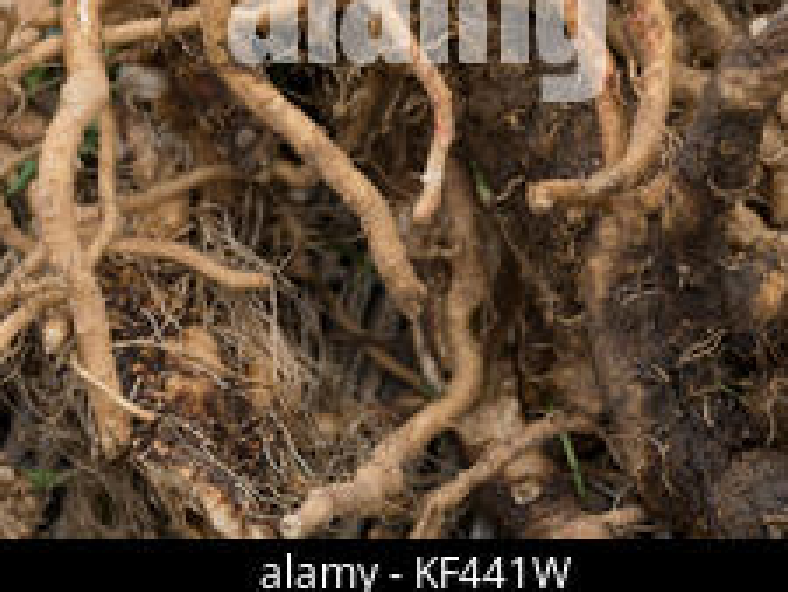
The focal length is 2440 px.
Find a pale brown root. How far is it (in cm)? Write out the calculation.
Location: (432, 415)
Edges: (316, 534), (471, 187)
Size in pixels = sqrt((471 - 316)^2 + (534 - 187)^2) = 380 px
Real size ≈ 9.0 cm
Distance from the camera = focal length * real size / size in pixels = 2440 * 9.0 / 380 = 57.8 cm
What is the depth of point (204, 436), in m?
0.57
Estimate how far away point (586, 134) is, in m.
0.56
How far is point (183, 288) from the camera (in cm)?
58.8
